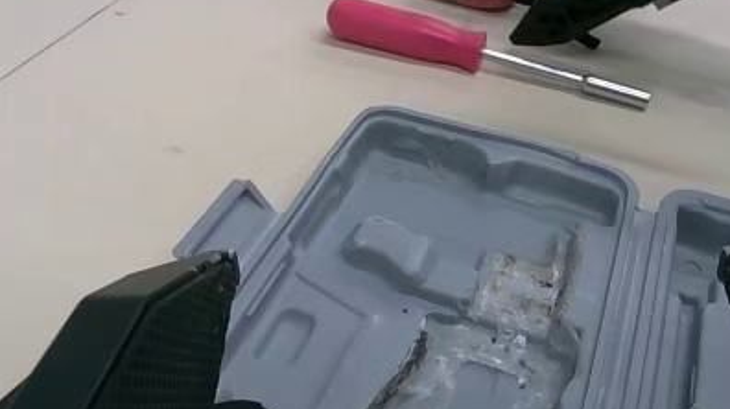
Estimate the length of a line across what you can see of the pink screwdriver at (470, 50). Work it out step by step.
Actual size ≈ 17.4 cm
Edge pixels: (326, 13), (650, 96)
Apparent size = sqrt((650 - 326)^2 + (96 - 13)^2) = 334 px
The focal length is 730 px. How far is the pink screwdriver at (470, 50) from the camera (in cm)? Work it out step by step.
Depth = focal length * actual size / apparent size = 730 * 17.4 / 334 = 38.0 cm
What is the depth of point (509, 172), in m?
0.297
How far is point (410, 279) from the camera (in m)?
0.250
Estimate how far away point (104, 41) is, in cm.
37.8
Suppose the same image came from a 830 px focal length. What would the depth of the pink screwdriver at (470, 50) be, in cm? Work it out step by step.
Depth = focal length * actual size / apparent size = 830 * 17.4 / 334 = 43.2 cm
